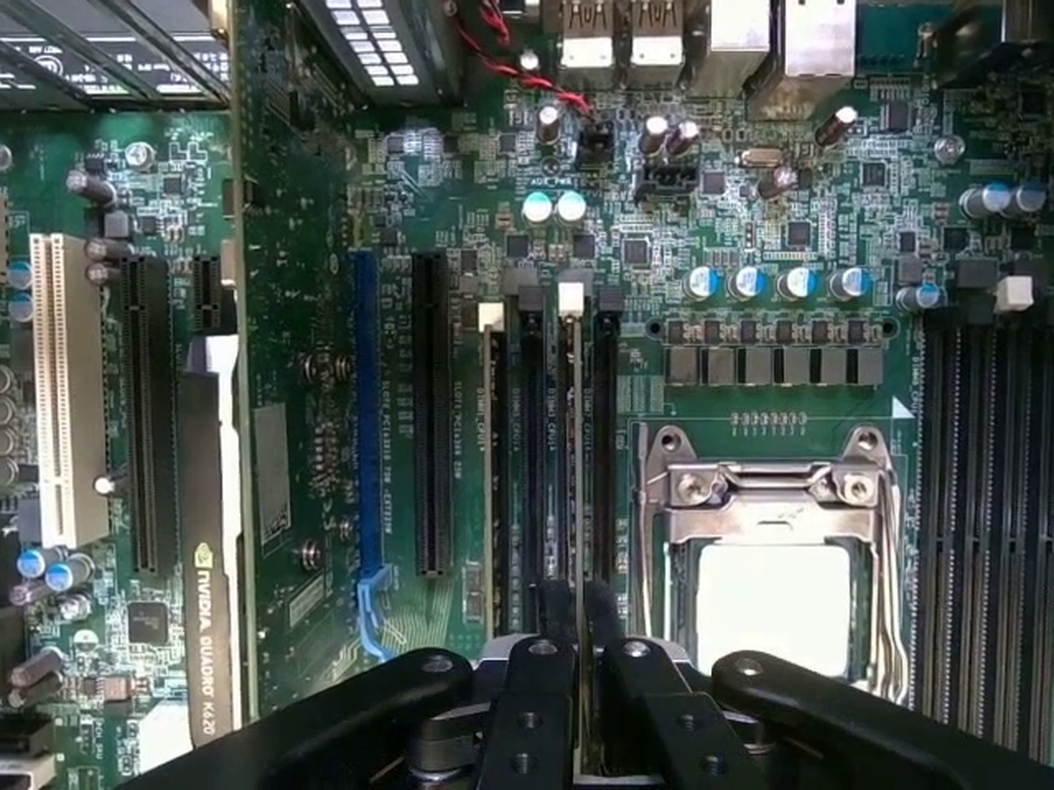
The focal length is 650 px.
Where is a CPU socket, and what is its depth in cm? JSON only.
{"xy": [776, 576], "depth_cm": 18.0}
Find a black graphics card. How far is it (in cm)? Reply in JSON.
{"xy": [209, 525], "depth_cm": 11.9}
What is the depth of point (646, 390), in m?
0.184
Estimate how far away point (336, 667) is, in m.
0.162
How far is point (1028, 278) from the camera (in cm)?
16.3
